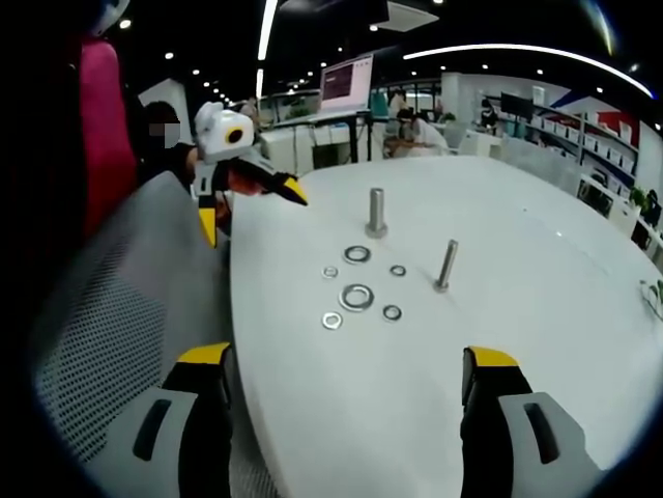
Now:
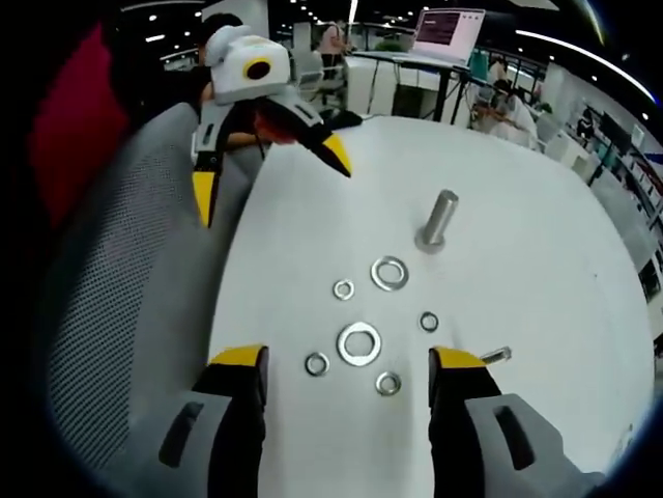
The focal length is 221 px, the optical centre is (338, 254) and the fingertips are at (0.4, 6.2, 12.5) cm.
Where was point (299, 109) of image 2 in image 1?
[263, 164]
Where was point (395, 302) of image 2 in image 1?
[368, 268]
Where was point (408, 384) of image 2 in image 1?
[404, 309]
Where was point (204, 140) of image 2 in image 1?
[202, 188]
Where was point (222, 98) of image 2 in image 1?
[209, 158]
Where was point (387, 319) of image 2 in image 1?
[368, 278]
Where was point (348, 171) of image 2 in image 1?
[305, 201]
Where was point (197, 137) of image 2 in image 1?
[195, 187]
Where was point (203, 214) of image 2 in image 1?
[210, 236]
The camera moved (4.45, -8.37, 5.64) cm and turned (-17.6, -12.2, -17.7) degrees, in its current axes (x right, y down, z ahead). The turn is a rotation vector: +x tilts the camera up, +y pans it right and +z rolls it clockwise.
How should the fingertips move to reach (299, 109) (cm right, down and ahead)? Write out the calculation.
Match in image 1: (263, 164)
Lens distortion: large, but it has little effect on this depth
With the camera's turn undone = (263, 164) rotated by (17.6, 12.2, 17.7) degrees = (349, 61)
Shift in x = 349 - 299 = 50 px
Pixels from centre = 349 - 338 = 11 px
Depth = (focal length * move right - pixels from centre * move ahead) / shift = (221 * 4.45 - 11 * 5.64) / 50 = (983.45 - 62.04) / 50 = 921.41 / 50 = 18.4 cm
Right of the camera ≈ -3.9 cm
Down from the camera ≈ -14.5 cm
From the fingertips = (right, down, depth) - fingertips = (-3.9, -14.5, 18.4) - (0.4, 6.2, 12.5) = (-4.3, -20.7, 5.9) cm
Between the fingers? no
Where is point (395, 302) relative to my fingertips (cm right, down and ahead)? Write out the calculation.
Match in image 1: (368, 268)
Lens distortion: small
With the camera's turn undone = (368, 268) rotated by (17.6, 12.2, 17.7) degrees = (424, 216)
Shift in y = 216 - 302 = -86 px
Pixels from centre = 216 - 254 = -38 px
Depth = (focal length * move down - pixels from centre * move ahead) / shift = (221 * (-8.37) - (-38) * 5.64) / (-86) = (-1849.77 - (-214.32)) / (-86) = -1635.45 / (-86) = 19.0 cm
Right of the camera ≈ 5.1 cm
Down from the camera ≈ 4.3 cm
From the fingertips = (right, down, depth) - fingertips = (5.1, 4.3, 19.0) - (0.4, 6.2, 12.5) = (4.7, -1.9, 6.5) cm
Between the fingers? no
